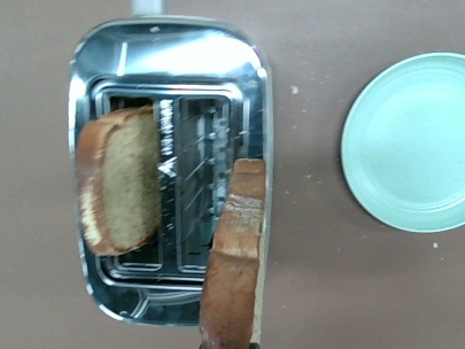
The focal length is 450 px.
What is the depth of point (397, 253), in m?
0.547
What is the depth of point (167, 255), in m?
0.361
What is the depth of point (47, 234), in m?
0.555
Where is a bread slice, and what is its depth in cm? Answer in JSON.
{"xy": [118, 188], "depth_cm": 31.7}
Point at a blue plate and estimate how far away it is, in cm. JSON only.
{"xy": [434, 134], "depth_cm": 50.1}
